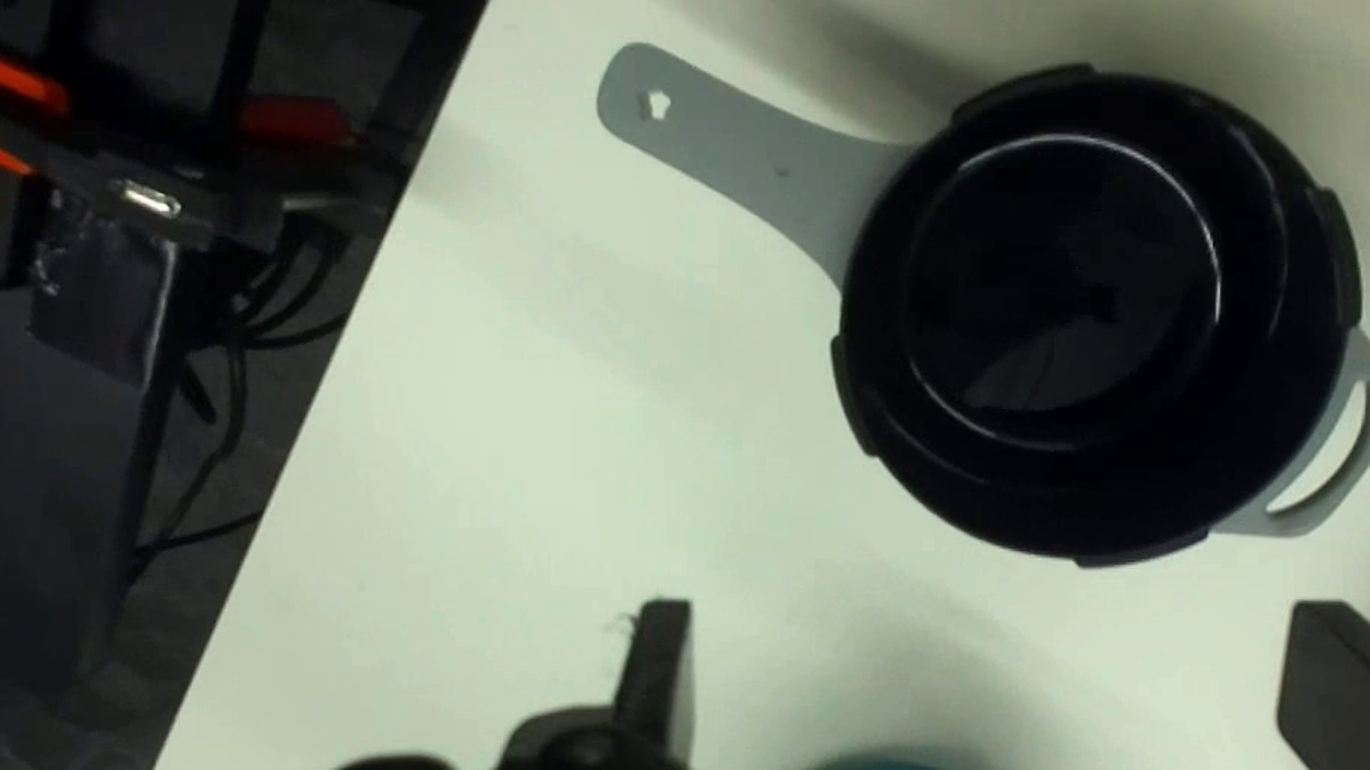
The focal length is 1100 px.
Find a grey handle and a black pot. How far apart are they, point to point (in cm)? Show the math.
Grey handle: at (797, 171), depth ~ 26.4 cm
Black pot: at (1102, 351), depth ~ 32.9 cm
Difference across the image ~ 9.9 cm
Depth difference = 32.9 - 26.4 = 6.5 cm
Distance = sqrt(difference across the image**2 + depth difference**2) = sqrt(9.9**2 + 6.5**2) = 11.8 cm
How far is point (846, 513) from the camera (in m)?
0.368
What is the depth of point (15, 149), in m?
0.292
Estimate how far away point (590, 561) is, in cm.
38.8
